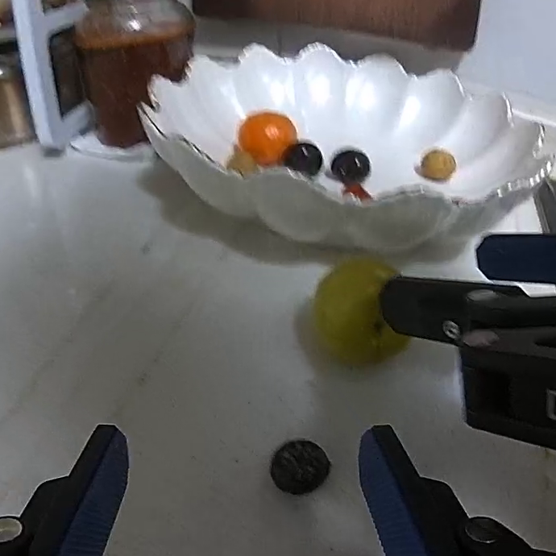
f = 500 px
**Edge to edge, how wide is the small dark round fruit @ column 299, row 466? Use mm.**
About 22 mm

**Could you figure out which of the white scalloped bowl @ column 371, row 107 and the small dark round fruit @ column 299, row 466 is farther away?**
The white scalloped bowl

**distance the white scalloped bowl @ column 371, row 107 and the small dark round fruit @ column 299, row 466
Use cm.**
About 35.1 cm

